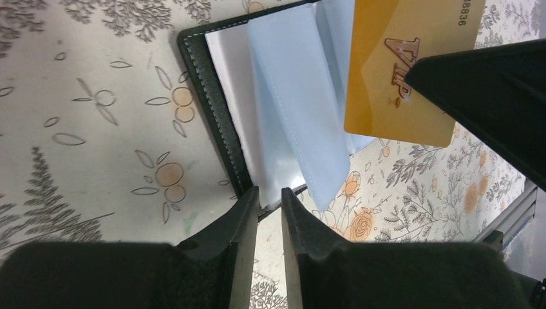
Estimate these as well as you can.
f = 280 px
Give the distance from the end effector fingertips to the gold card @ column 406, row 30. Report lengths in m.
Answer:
approx. 0.103 metres
